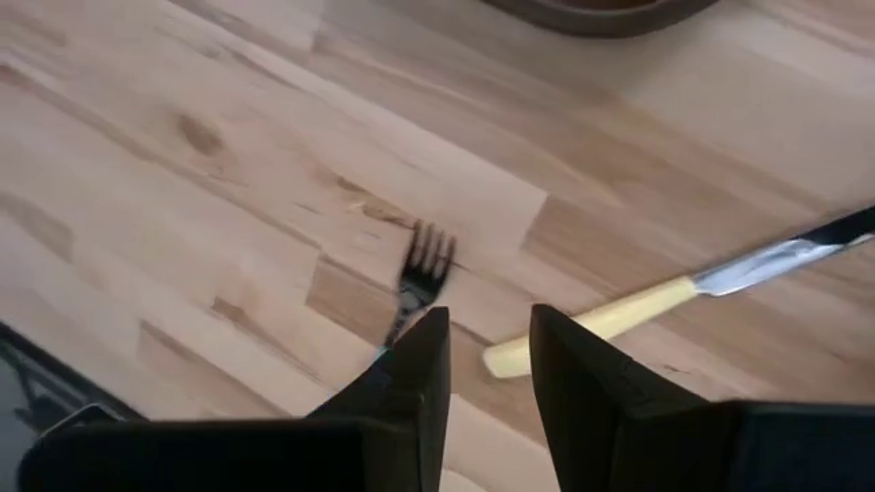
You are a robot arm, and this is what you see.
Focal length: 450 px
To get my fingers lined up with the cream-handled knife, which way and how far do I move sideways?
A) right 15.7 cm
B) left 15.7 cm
A
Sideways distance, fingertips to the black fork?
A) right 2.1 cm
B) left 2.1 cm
B
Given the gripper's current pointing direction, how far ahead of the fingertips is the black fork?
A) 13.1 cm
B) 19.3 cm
A
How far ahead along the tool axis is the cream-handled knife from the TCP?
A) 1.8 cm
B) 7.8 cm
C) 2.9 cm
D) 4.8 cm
B
